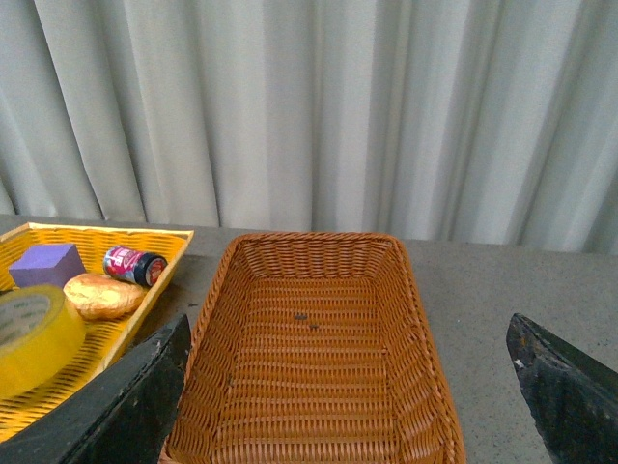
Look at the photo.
[request] The golden bread roll @ x=102, y=296 is how far from pixel x=303, y=306 in centimetres? Answer in JSON.
[reply] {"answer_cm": 25}
[request] Figure out the depth difference between pixel x=353, y=316 and the closer pixel x=182, y=344
I need it in centimetres. Answer in JSON.
[reply] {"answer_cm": 40}
[request] how far pixel x=191, y=359 from pixel x=182, y=344
I need it in centimetres. Answer in JSON.
[reply] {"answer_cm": 29}
[request] How far is pixel x=105, y=96 away from pixel x=353, y=316 in centimetres? Answer in JSON.
[reply] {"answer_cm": 51}
